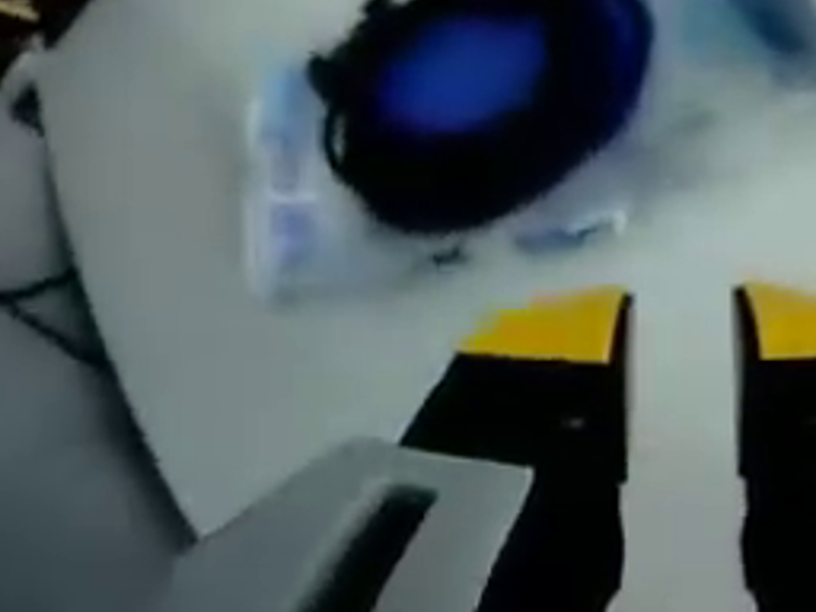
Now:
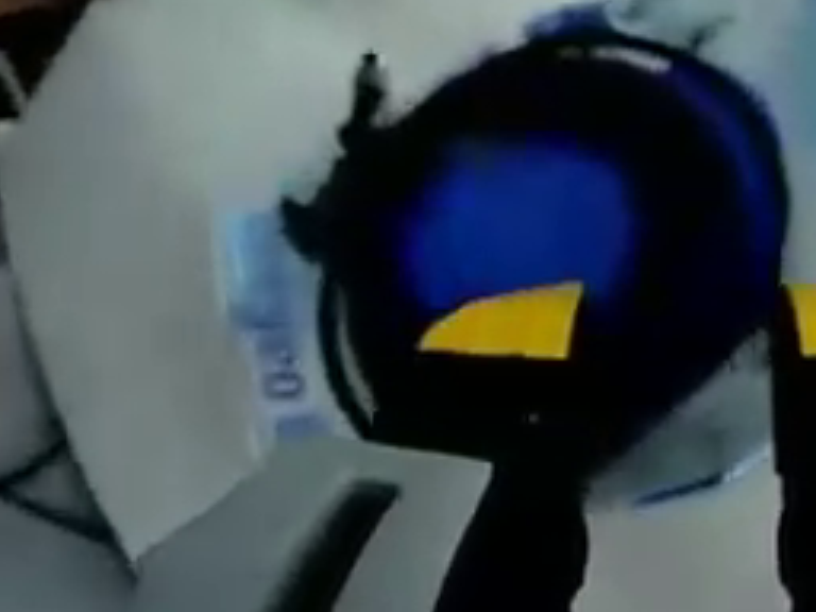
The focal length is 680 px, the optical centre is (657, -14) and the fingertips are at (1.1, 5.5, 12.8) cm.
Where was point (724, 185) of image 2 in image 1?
[608, 50]
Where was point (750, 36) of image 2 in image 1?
out of view
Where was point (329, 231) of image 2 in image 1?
[337, 78]
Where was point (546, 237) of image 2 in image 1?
[486, 78]
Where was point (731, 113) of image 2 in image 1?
[626, 8]
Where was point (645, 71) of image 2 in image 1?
out of view
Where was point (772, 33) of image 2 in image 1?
out of view
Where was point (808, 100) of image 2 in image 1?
[677, 3]
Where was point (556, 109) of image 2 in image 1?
[508, 0]
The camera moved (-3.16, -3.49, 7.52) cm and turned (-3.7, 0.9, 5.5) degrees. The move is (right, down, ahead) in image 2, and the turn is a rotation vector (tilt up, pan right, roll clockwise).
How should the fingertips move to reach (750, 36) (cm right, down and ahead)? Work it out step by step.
Match in image 1: out of view, so can't triangulate
Depth ≈ 16.4 cm
Right of the camera = (x - centre x) · depth / focal length = (750 - 657) · 16.4 / 680 = 2.2 cm
Down from the camera = (y - centre y) · depth / focal length = (36 - (-14)) · 16.4 / 680 = 1.2 cm
Offset = (right, down, depth) - fingertips = (2.2, 1.2, 16.4) - (1.1, 5.5, 12.8) = (1.1, -4.3, 3.6) cm
Between the fingers? no
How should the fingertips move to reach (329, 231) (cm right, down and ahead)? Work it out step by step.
Match in image 1: (337, 78)
Lens distortion: too large to triangulate
Depth ≈ 15.3 cm
Right of the camera ≈ -8.5 cm
Down from the camera ≈ 6.3 cm
Offset = (right, down, depth) - fingertips = (-8.5, 6.3, 15.3) - (1.1, 5.5, 12.8) = (-9.6, 0.8, 2.5) cm
Between the fingers? no
